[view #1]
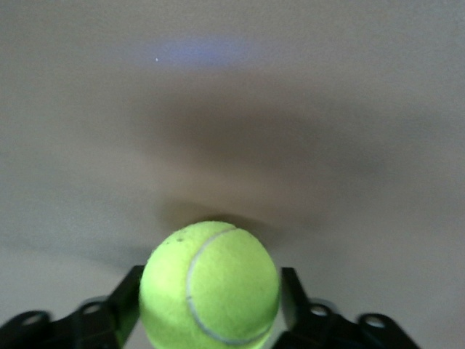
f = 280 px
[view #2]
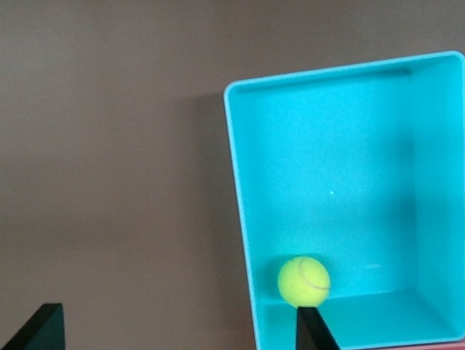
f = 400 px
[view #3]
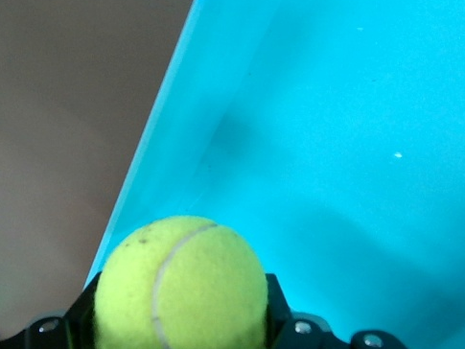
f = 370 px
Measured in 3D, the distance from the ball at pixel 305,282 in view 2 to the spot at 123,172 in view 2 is 27 cm.
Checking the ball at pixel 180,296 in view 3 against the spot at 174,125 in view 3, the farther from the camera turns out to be the spot at 174,125 in view 3.
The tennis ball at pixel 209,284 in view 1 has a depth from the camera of 11 cm.
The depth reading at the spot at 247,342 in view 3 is 11 cm.
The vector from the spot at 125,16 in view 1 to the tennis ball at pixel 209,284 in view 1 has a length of 11 cm.
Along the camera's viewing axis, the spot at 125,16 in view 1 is 11 cm out.
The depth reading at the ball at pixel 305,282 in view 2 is 50 cm.
